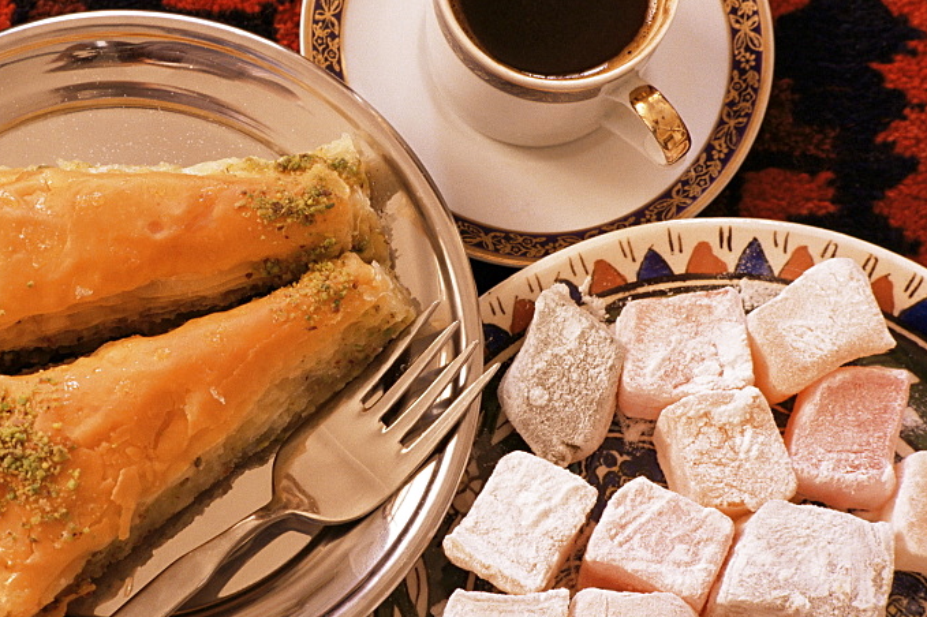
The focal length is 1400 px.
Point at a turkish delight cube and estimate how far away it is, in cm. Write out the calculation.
Pixel: (806, 578)
Edges: (714, 587), (893, 569)
Size in pixels = sqrt((893 - 714)**2 + (587 - 569)**2) = 180 px
Physical size ~ 4.4 cm
Distance = focal length * physical size / size in pixels = 1400 * 4.4 / 180 = 34.2 cm
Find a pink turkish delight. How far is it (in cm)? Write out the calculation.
Pixel: (848, 436)
Edges: (828, 504), (870, 366)
Size in pixels = sqrt((870 - 828)**2 + (504 - 366)**2) = 144 px
Physical size ~ 3.7 cm
Distance = focal length * physical size / size in pixels = 1400 * 3.7 / 144 = 36.0 cm
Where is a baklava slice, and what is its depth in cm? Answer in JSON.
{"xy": [71, 255], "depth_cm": 34.1}
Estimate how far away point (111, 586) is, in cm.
35.6
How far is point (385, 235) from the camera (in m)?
0.369
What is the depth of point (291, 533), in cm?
36.3
